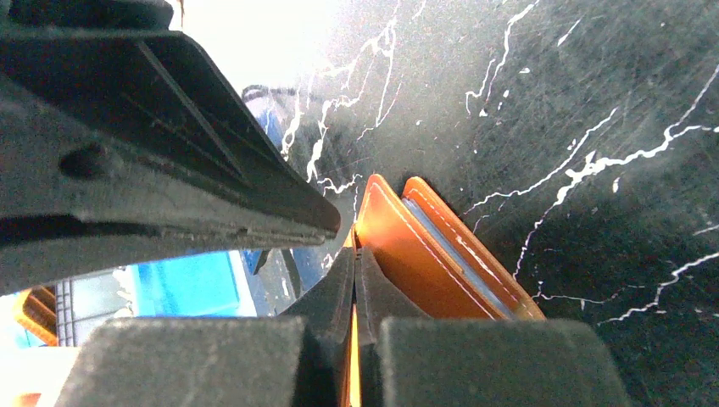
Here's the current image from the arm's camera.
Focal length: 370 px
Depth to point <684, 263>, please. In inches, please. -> Around 2.9 inches.
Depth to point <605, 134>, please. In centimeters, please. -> It's about 8.1 centimeters away.
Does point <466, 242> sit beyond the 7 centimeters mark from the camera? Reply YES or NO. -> YES
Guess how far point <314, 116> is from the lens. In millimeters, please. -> It's roughly 207 millimeters from the lens.
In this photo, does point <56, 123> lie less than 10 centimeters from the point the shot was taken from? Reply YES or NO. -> YES
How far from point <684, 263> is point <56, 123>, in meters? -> My estimate is 0.120 meters.
